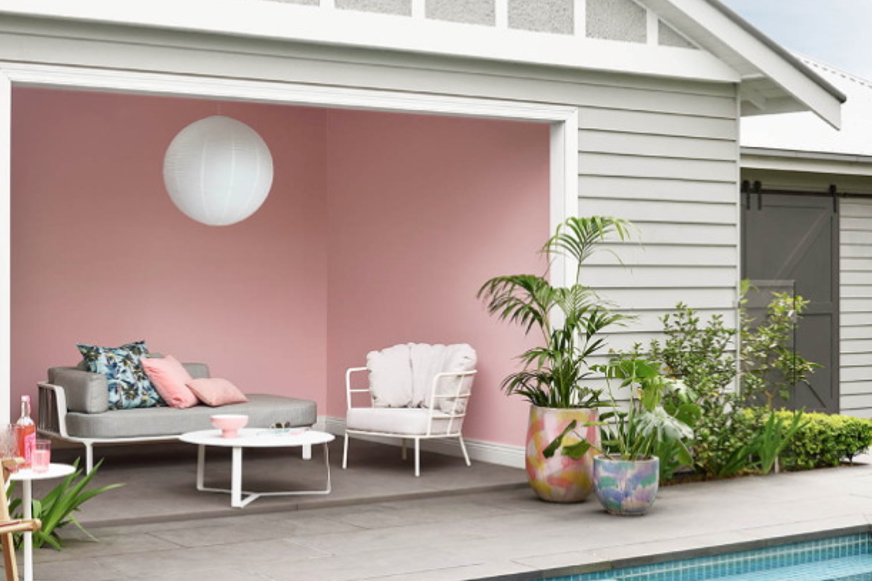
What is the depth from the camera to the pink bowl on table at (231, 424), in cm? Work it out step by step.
Edge pixels: (210, 420), (248, 420)
Real span across the view ≈ 20.2 cm
Apparent span = 248 - 210 = 38 px
Focal length ≈ 1220 px
Depth = focal length × real span / apparent span = 1220 × 20.2 / 38 = 648.5 cm
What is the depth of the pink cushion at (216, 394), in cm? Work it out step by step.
Edge pixels: (186, 384), (246, 399)
Real span across the view ≈ 40.4 cm
Apparent span = √((246 - 186)² + (399 - 384)²) = 62 px
Depth = focal length × real span / apparent span = 1220 × 40.4 / 62 = 795.0 cm
